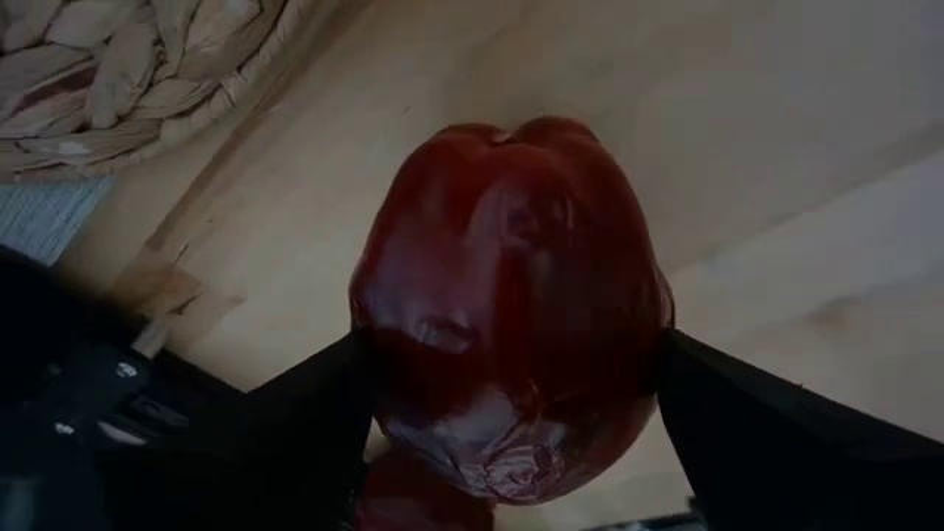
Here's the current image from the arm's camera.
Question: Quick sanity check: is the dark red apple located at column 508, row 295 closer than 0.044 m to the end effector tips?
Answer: Yes

